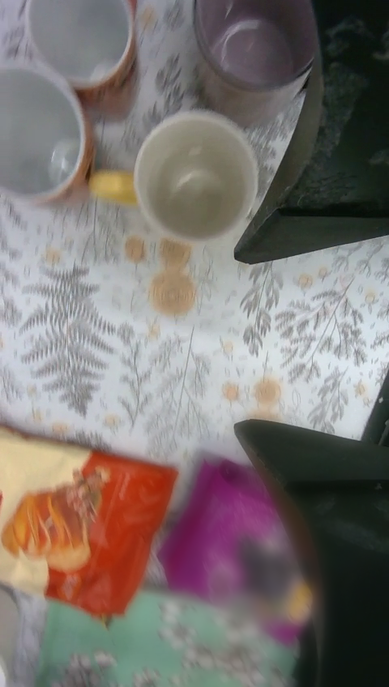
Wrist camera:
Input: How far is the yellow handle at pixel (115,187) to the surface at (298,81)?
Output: 14.1 cm
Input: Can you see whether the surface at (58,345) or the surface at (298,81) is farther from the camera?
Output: the surface at (58,345)
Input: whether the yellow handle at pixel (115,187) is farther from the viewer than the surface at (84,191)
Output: no
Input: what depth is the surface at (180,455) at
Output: 38.6 cm
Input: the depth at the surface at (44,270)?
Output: 34.2 cm
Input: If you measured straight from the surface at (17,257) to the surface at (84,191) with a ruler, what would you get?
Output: 10.8 cm
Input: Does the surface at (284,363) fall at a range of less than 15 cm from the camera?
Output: no
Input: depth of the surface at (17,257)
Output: 33.9 cm
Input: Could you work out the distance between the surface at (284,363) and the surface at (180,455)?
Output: 15.2 cm
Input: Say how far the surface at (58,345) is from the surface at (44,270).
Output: 7.6 cm
